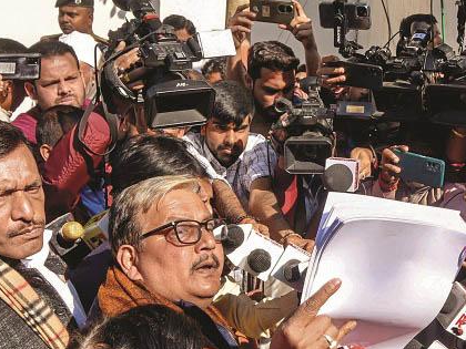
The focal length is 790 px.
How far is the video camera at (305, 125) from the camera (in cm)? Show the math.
Edges: (307, 76), (313, 175)
Real size ≈ 39.1 cm
Apparent size = √((313 - 307)² + (175 - 76)²) = 99 px
Distance from the camera = focal length × real size / apparent size = 790 × 39.1 / 99 = 312.0 cm
